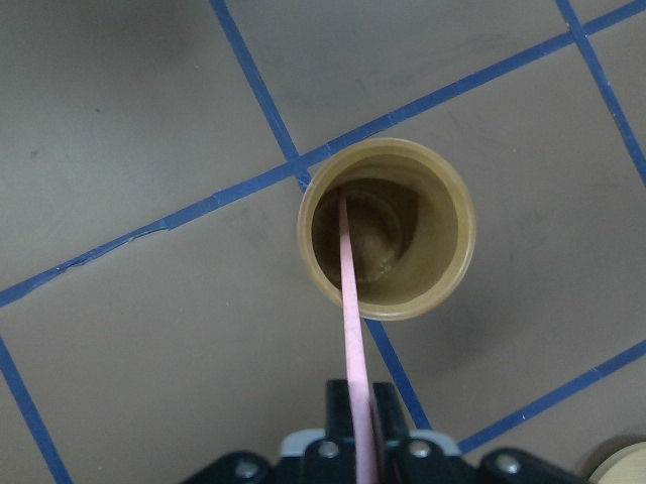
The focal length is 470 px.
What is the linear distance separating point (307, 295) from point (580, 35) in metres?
0.290

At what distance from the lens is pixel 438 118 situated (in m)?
0.348

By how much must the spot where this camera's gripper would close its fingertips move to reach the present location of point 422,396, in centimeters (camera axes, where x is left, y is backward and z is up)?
(-5.7, -18.2, -5.6)

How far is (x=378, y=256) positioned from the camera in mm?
317

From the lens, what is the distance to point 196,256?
0.332m

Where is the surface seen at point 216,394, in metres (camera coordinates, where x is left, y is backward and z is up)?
(0.080, -0.330, -0.110)

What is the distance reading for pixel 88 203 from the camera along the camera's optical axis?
0.327 m

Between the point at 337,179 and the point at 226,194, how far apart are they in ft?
0.367

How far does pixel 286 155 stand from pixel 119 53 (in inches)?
5.45

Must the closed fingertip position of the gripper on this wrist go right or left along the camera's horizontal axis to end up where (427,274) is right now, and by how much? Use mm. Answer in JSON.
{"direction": "right", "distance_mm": 39}

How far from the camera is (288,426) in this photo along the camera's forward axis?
1.093 ft

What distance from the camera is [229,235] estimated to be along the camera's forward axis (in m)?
0.334

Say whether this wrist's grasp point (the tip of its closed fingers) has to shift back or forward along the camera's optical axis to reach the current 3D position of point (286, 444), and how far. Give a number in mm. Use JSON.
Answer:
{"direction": "back", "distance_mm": 32}

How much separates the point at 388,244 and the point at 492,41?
0.585 ft

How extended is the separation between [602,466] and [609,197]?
0.664 feet

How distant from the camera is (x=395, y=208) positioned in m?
0.305

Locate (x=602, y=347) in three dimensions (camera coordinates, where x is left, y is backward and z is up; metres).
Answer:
(-0.207, -0.353, -0.082)

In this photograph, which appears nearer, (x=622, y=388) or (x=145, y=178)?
(x=145, y=178)

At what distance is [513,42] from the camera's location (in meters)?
0.354

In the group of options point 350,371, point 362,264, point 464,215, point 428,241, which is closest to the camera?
point 350,371

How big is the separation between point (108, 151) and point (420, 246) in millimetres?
226

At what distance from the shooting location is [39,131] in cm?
32.6

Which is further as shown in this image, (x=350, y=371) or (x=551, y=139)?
(x=551, y=139)

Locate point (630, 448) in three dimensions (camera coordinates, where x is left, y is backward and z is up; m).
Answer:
(-0.225, -0.345, -0.156)

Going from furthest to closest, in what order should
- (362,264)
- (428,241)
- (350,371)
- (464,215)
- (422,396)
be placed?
(422,396)
(362,264)
(428,241)
(464,215)
(350,371)

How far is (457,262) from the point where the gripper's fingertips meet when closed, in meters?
0.089

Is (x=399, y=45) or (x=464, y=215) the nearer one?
(x=464, y=215)
